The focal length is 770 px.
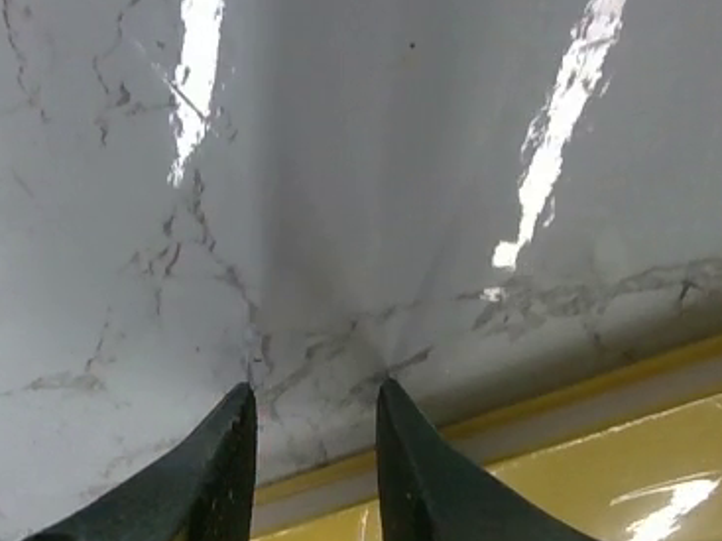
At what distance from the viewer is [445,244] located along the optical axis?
0.424 ft

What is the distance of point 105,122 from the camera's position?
4.70 inches

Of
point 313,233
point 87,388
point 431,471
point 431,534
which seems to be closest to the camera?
point 431,534

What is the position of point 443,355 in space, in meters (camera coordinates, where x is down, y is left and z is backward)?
(0.016, -0.015, -0.143)

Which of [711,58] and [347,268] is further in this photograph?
[347,268]

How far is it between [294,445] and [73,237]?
62mm

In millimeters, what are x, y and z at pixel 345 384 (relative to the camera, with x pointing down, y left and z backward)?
(22, 3, -149)

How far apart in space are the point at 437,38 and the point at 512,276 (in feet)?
0.141

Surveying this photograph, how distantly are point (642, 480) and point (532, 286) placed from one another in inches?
1.64

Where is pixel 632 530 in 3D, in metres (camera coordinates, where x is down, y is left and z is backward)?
(0.050, -0.052, -0.147)

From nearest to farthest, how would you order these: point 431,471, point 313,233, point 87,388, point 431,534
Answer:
point 431,534 < point 431,471 < point 313,233 < point 87,388

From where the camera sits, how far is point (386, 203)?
0.125 metres

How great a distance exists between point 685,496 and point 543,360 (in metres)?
0.035

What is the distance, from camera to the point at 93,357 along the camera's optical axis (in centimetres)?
14.8

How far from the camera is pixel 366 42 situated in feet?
0.362

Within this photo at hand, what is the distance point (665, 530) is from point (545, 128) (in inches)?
3.22

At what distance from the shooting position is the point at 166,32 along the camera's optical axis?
0.111 metres

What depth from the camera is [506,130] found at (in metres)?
0.117

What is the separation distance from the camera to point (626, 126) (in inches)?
4.56

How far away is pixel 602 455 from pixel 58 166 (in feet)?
0.346

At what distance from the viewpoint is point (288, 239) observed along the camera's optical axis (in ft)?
0.426

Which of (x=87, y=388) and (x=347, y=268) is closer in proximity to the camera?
(x=347, y=268)

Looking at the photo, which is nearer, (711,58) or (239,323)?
(711,58)
